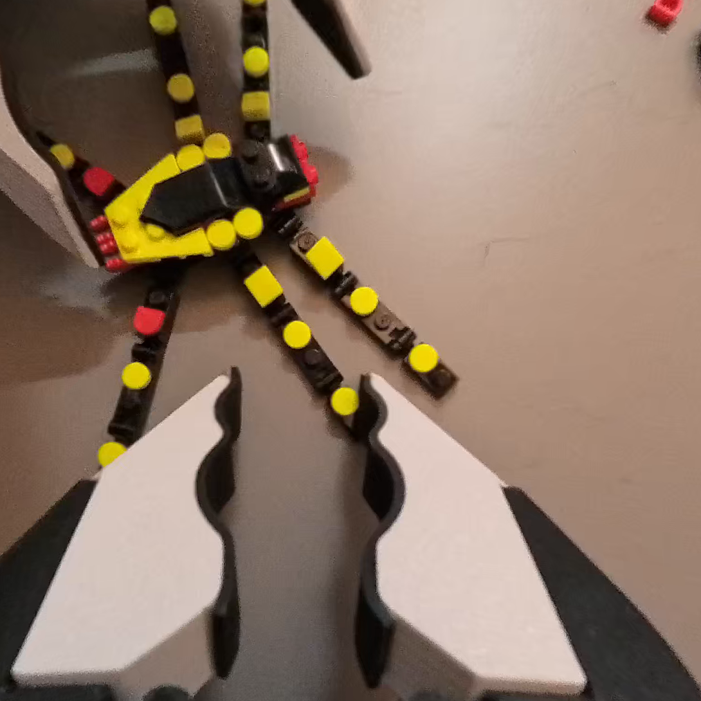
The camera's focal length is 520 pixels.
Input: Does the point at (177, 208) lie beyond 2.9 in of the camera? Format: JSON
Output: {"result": true}
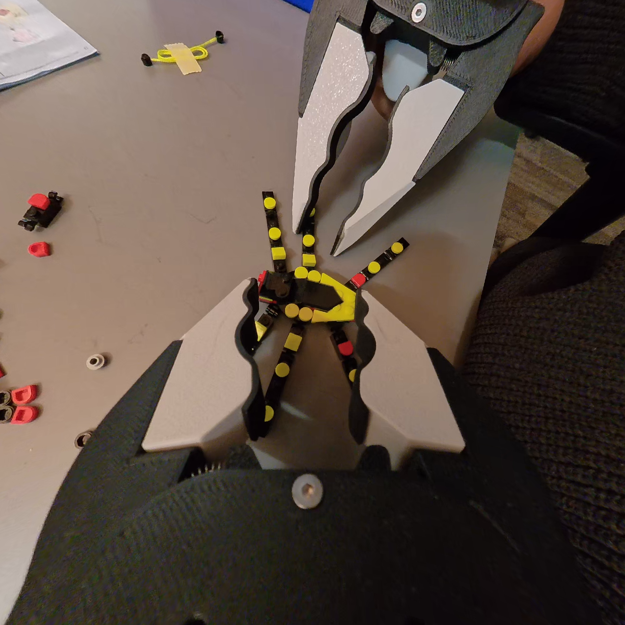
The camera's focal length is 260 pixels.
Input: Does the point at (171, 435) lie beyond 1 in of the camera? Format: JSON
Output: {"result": true}
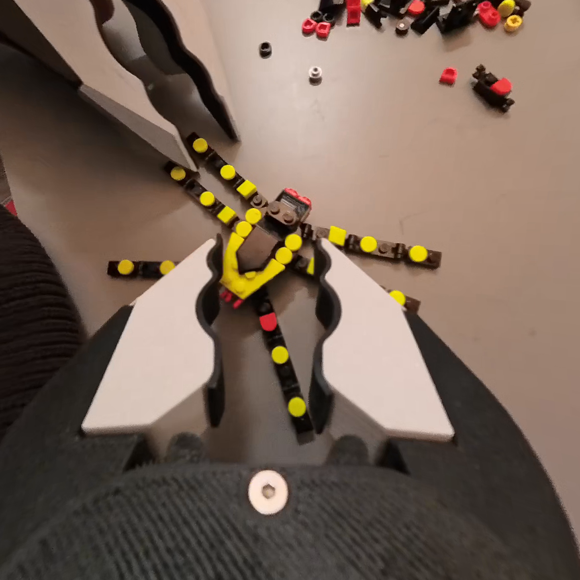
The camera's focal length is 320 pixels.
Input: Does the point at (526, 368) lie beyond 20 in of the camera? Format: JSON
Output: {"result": false}
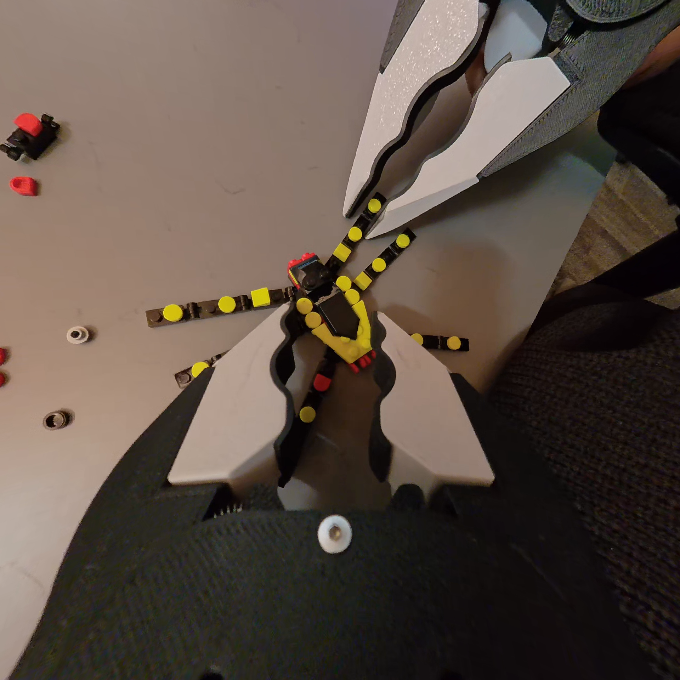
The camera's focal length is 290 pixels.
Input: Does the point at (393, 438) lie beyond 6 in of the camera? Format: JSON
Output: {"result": false}
